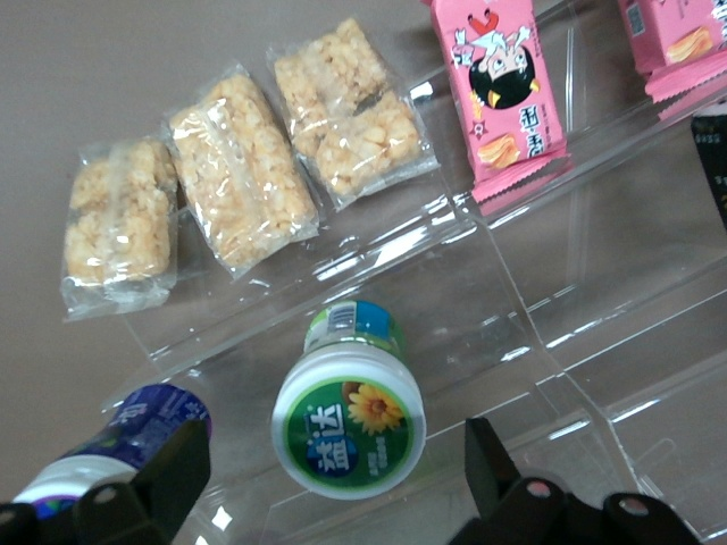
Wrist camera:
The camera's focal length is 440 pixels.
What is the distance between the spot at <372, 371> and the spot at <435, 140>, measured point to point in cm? approx 19.2 cm
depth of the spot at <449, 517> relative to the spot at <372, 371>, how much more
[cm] That's about 19.1 cm.
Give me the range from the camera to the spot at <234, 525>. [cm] Roughly 35.6 cm from the viewpoint.
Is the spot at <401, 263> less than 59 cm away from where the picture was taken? Yes
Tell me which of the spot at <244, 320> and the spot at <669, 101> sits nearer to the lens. The closer one is the spot at <669, 101>.
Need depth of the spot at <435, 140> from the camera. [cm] The camera is 29.0 cm from the spot at <435, 140>.
